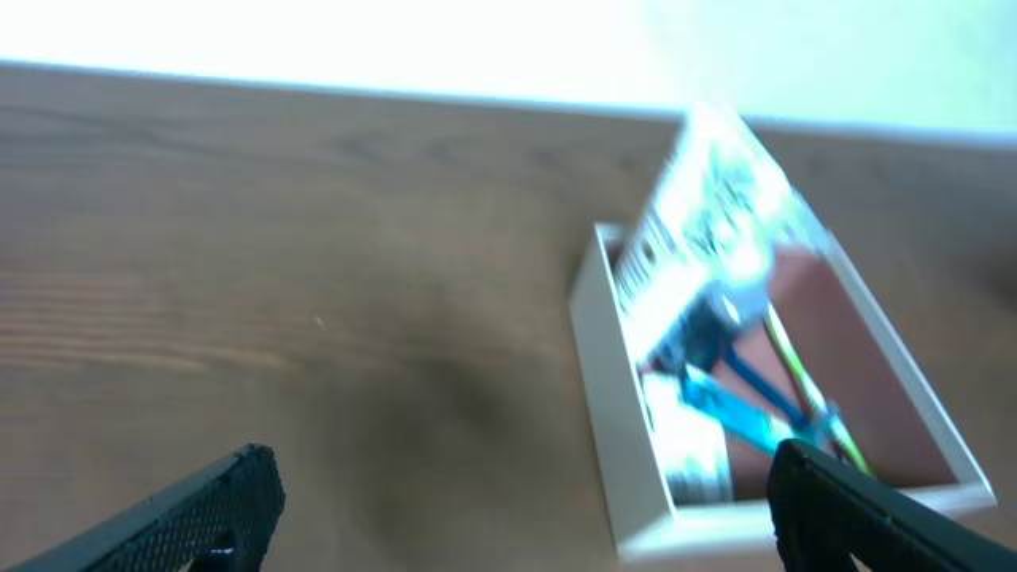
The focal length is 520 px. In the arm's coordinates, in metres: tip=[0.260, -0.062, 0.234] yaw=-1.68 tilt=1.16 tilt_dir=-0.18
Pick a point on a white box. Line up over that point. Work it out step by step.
White box: pixel (661, 531)
Spot straight below the gripper: below the image
Offset right in the image: about 0.110 m
Offset up in the image: about 0.040 m
Image right, in the arm's axes = (cos(yaw), sin(yaw)) = (cos(-1.68), sin(-1.68)) = (-0.109, -0.994)
Image up, in the arm's axes = (-sin(yaw), cos(yaw)) = (0.994, -0.109)
Move = offset right * image right + offset up * image up = 0.110 * (-0.109, -0.994) + 0.040 * (0.994, -0.109) = (0.028, -0.114) m
New position = tip + move = (0.260, -0.062) + (0.028, -0.114) = (0.288, -0.176) m
Distance to move = sqrt(0.028^2 + (-0.114)^2) = 0.117 m
Already lined up (within 0.02 m)? 0.117 >= 0.02, so no
